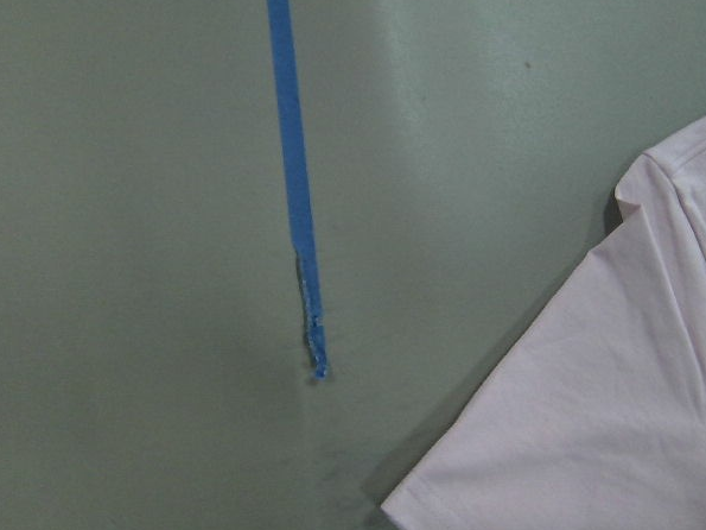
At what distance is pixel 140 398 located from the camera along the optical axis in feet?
0.701

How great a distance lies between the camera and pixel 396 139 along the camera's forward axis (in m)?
0.254

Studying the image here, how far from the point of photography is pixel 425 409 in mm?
234

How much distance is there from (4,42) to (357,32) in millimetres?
151

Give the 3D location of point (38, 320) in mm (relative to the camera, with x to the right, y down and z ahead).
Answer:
(-121, 21, 212)

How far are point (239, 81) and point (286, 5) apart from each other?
4.5cm

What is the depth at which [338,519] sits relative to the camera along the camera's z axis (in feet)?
0.720

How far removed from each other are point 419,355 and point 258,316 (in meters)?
0.071

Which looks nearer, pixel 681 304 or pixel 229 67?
pixel 229 67

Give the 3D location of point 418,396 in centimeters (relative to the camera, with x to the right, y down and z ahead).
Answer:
(2.8, 5.6, 23.5)

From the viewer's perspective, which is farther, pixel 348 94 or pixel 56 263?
pixel 348 94

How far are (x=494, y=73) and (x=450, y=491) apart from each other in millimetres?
195

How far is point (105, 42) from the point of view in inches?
9.32

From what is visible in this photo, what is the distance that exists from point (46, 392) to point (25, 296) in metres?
0.038

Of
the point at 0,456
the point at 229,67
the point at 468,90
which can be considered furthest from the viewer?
the point at 468,90

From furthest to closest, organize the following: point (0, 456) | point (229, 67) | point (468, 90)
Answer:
1. point (468, 90)
2. point (229, 67)
3. point (0, 456)

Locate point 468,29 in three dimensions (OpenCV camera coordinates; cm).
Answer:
(5.6, -11.6, 27.2)

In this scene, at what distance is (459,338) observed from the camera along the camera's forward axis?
0.243 metres

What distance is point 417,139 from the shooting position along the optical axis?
0.841ft

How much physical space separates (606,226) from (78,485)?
255 mm

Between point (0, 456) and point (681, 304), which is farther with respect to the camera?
point (681, 304)

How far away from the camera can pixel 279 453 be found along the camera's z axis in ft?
0.721

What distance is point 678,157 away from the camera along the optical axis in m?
0.282
